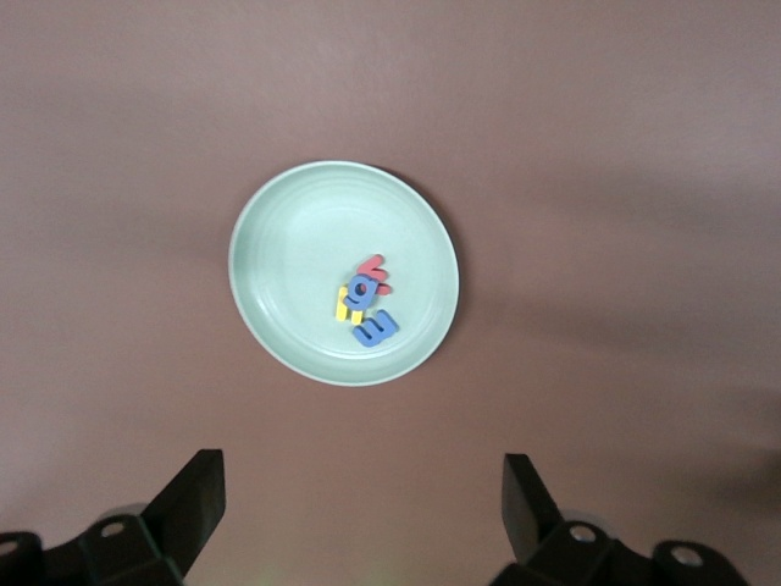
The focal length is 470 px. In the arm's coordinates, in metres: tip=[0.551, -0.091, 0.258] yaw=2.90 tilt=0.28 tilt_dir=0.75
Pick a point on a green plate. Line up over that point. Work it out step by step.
Green plate: at (275, 220)
Going straight down, the gripper lands at: (428, 275)
Error right in the image ≈ -0.133 m
Error up in the image ≈ 0.048 m
Image right, in the arm's axes = (cos(yaw), sin(yaw)) = (cos(2.90), sin(2.90)) = (-0.971, 0.239)
Image up, in the arm's axes = (-sin(yaw), cos(yaw)) = (-0.239, -0.971)
Move = error right * image right + error up * image up = -0.133 * (-0.971, 0.239) + 0.048 * (-0.239, -0.971) = (0.118, -0.078) m
Goal = tip + move = (0.551, -0.091) + (0.118, -0.078) = (0.669, -0.169) m
Distance to move = sqrt(0.118^2 + (-0.078)^2) = 0.141 m
Lined up before moving (within 0.02 m)? 0.141 >= 0.02, so no
